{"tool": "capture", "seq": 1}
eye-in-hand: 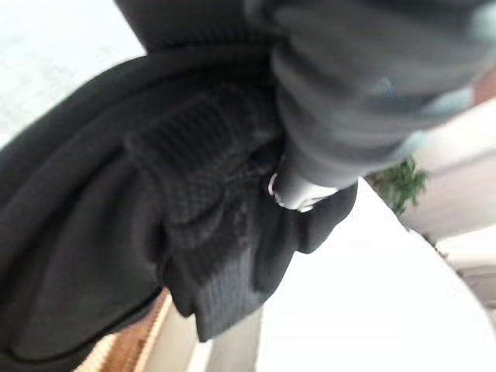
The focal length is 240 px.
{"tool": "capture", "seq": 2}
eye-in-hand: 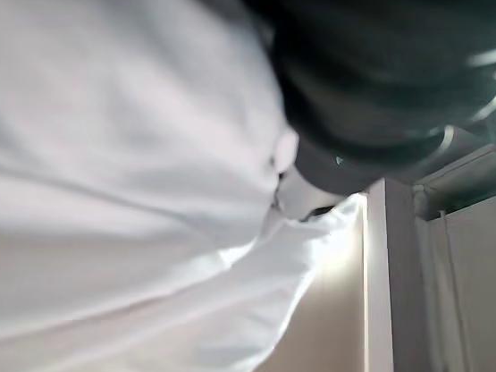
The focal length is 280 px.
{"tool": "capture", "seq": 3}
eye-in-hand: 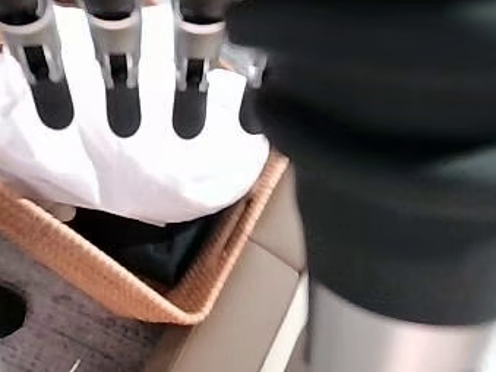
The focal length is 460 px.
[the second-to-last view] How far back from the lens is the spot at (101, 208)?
about 8.4 centimeters
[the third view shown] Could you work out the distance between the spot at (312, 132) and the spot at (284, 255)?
about 46.6 centimeters
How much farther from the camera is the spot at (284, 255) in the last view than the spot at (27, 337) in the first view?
44.8 centimeters
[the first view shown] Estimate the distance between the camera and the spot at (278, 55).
about 6.7 centimeters
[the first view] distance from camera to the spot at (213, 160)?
about 6.9 centimeters
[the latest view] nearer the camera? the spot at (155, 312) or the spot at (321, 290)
the spot at (321, 290)
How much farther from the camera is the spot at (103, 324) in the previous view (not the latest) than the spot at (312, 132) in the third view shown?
2.6 centimeters
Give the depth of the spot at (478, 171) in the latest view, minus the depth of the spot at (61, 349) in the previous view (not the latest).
-2.9 centimeters
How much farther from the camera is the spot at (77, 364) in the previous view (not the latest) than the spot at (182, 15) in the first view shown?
3.4 centimeters
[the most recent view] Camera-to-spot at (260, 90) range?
about 8.1 centimeters
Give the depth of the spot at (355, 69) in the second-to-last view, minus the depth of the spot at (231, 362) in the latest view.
-38.7 centimeters
